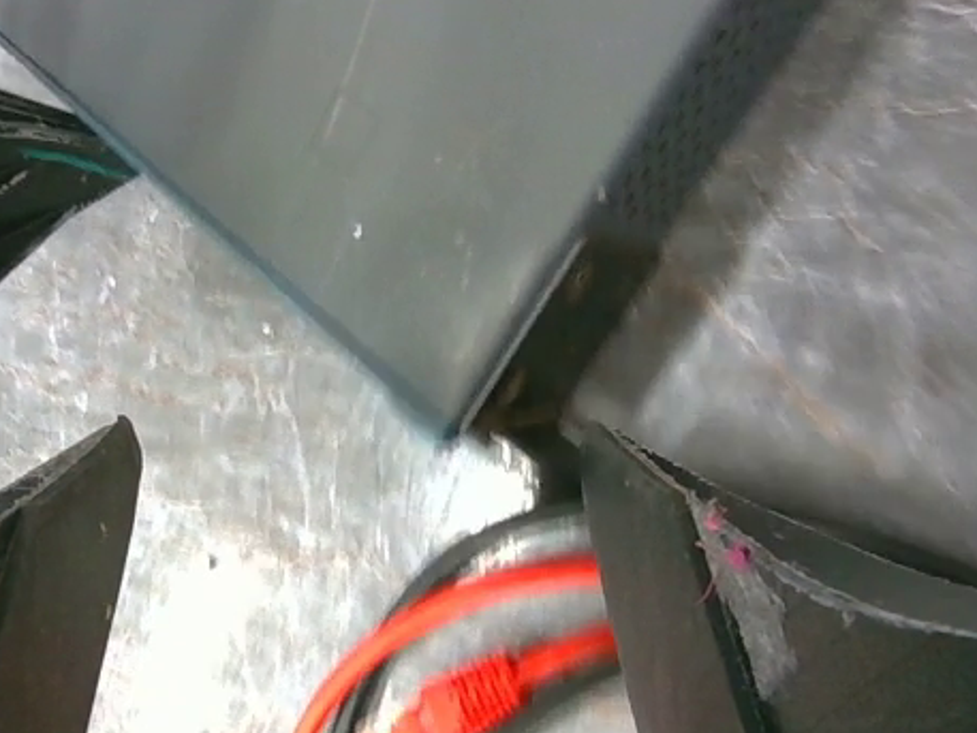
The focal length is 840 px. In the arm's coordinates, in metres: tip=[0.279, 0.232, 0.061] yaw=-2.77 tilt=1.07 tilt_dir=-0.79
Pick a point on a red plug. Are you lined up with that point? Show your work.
Red plug: pixel (467, 702)
Where the gripper would land if lowered vertically: (495, 433)
Offset right in the image ~ -0.002 m
Offset up in the image ~ -0.056 m
Image right, in the arm's axes = (cos(yaw), sin(yaw)) = (cos(-2.77), sin(-2.77)) = (-0.932, -0.363)
Image up, in the arm's axes = (-sin(yaw), cos(yaw)) = (0.363, -0.932)
Move = offset right * image right + offset up * image up = -0.002 * (-0.932, -0.363) + (-0.056) * (0.363, -0.932) = (-0.018, 0.053) m
Target = tip + move = (0.279, 0.232) + (-0.018, 0.053) = (0.261, 0.285) m
Length of the move = sqrt((-0.018)**2 + 0.053**2) = 0.056 m
Lined up (within 0.02 m)? 0.056 >= 0.02, so no
